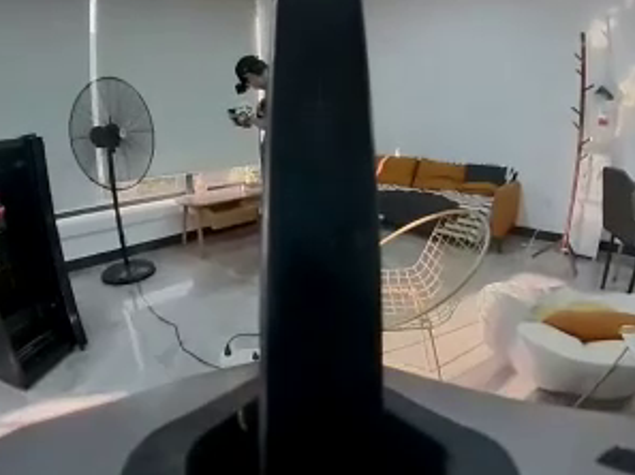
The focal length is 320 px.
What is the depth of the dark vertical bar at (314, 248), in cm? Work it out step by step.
Physical size ≈ 2.7 cm
Opposite edges: (264, 248), (377, 248)
Size in the image = 377 - 264 = 113 px
Distance from the camera = focal length · physical size / size in the image = 320 · 2.7 / 113 = 7.6 cm
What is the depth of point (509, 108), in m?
2.578
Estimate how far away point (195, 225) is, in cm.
290.3
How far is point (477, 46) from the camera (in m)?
2.680
